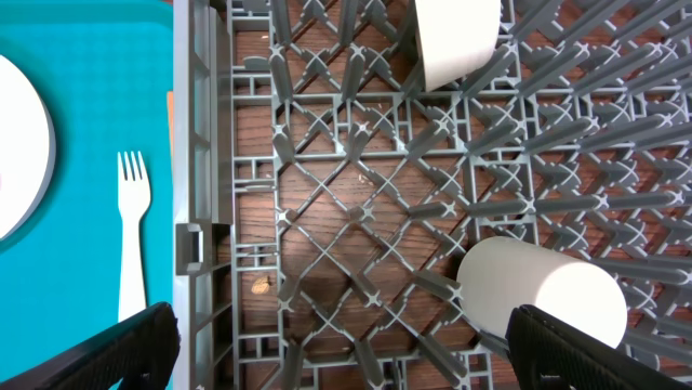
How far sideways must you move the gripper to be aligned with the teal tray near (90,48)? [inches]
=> For the teal tray near (90,48): 8.7 in to the left.
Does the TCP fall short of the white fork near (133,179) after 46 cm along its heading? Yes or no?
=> no
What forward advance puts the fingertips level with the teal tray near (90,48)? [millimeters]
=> Roughly 253 mm ahead of the tips.
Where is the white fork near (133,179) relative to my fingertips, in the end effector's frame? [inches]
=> The hand-frame displacement from the fingertips to the white fork near (133,179) is 6.9 in to the left, 1.5 in down and 7.7 in forward.
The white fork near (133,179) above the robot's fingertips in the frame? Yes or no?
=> Yes.
